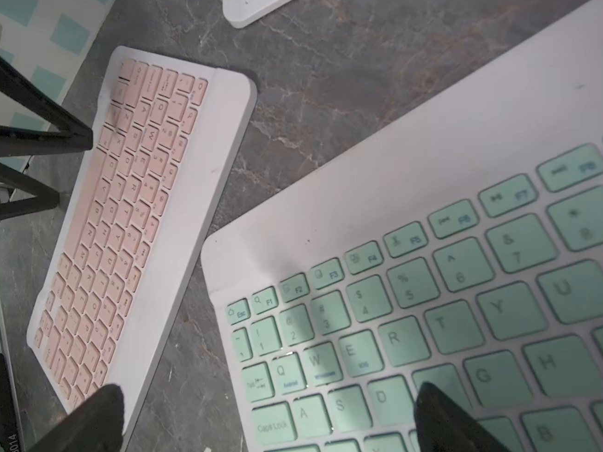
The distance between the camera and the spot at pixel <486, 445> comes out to 7.2 centimeters.
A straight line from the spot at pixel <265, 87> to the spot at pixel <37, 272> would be 26.3 centimeters long.
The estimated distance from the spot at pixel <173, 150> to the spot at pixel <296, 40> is 9.2 centimeters.
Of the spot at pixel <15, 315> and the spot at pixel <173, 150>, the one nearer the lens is the spot at pixel <173, 150>.
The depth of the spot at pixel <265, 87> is 16.5 centimeters.
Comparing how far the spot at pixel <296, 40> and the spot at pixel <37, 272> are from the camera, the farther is the spot at pixel <37, 272>.
